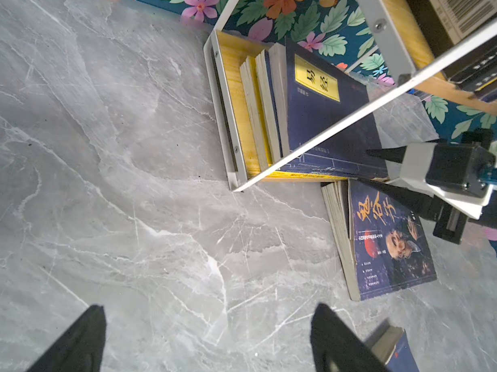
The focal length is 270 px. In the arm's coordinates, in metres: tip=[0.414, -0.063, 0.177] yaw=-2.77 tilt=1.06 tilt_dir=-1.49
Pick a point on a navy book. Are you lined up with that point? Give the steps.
Navy book: at (327, 94)
Where the gripper would land if lowered straight down: (116, 328)
Offset right in the image ≈ 0.193 m
Offset up in the image ≈ 0.231 m
Image right, in the arm's axes = (cos(yaw), sin(yaw)) = (cos(-2.77), sin(-2.77)) = (-0.932, -0.363)
Image up, in the arm's axes = (-sin(yaw), cos(yaw)) = (0.363, -0.932)
Move = offset right × image right + offset up × image up = 0.193 × (-0.932, -0.363) + 0.231 × (0.363, -0.932) = (-0.096, -0.285) m
Target = tip + move = (0.414, -0.063) + (-0.096, -0.285) = (0.318, -0.348) m
Length of the move = √((-0.096)² + (-0.285)²) = 0.301 m
Lined up (within 0.02 m)? 0.301 ≥ 0.02, so no
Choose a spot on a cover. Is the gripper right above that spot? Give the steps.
Cover: at (394, 262)
Where the gripper would land if lowered straight down: (116, 328)
Offset right in the image ≈ 0.387 m
Offset up in the image ≈ 0.078 m
Image right, in the arm's axes = (cos(yaw), sin(yaw)) = (cos(-2.77), sin(-2.77)) = (-0.932, -0.363)
Image up, in the arm's axes = (-sin(yaw), cos(yaw)) = (0.363, -0.932)
Move = offset right × image right + offset up × image up = 0.387 × (-0.932, -0.363) + 0.078 × (0.363, -0.932) = (-0.332, -0.213) m
Target = tip + move = (0.414, -0.063) + (-0.332, -0.213) = (0.082, -0.276) m
Length of the move = √((-0.332)² + (-0.213)²) = 0.394 m
Lined up (within 0.02 m)? 0.394 ≥ 0.02, so no
